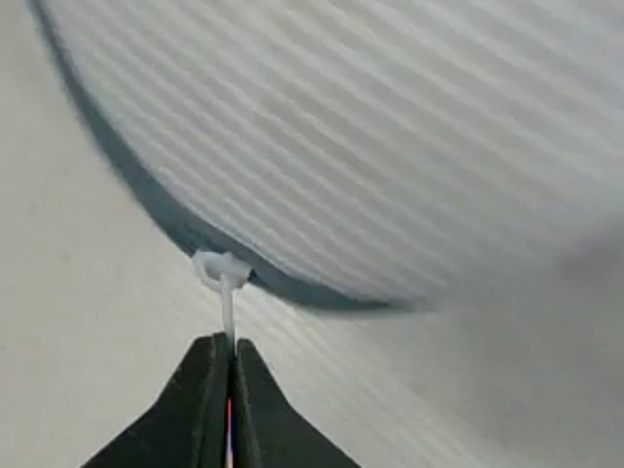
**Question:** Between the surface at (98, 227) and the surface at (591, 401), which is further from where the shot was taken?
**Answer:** The surface at (98, 227)

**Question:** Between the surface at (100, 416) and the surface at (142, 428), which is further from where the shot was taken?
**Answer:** The surface at (100, 416)

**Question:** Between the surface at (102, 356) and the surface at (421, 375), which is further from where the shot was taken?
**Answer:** The surface at (102, 356)

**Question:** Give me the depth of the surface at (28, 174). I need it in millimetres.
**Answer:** 313mm

